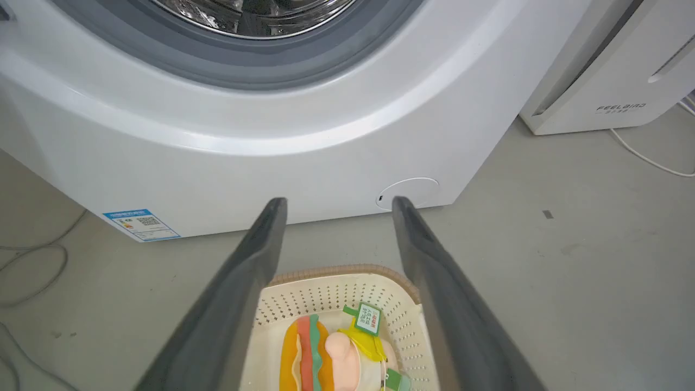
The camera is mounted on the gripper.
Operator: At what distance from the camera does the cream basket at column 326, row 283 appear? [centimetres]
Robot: around 35.0 centimetres
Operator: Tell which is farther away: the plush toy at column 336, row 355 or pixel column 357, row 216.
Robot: pixel column 357, row 216
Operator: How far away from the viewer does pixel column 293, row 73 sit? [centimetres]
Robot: around 27.4 centimetres
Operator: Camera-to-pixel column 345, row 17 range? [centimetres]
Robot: around 28.5 centimetres
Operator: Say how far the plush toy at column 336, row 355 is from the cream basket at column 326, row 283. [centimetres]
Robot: around 9.4 centimetres
